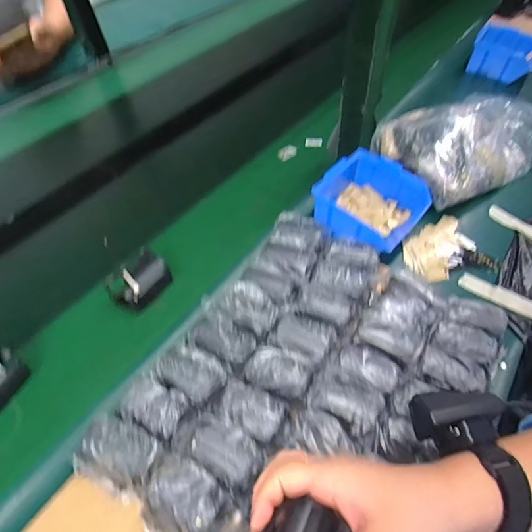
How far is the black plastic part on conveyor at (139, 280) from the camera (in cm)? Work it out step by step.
Edge pixels: (116, 301), (165, 262)
Physical size ~ 8.1 cm
Size in the image = sqrt((165 - 116)**2 + (301 - 262)**2) = 63 px
Focal length ~ 370 px
Depth = focal length * physical size / size in the image = 370 * 8.1 / 63 = 47.6 cm
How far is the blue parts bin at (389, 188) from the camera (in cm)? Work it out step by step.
Edge pixels: (329, 168), (408, 234)
Physical size ~ 15.0 cm
Size in the image = sqrt((408 - 329)**2 + (234 - 168)**2) = 103 px
Depth = focal length * physical size / size in the image = 370 * 15.0 / 103 = 53.9 cm
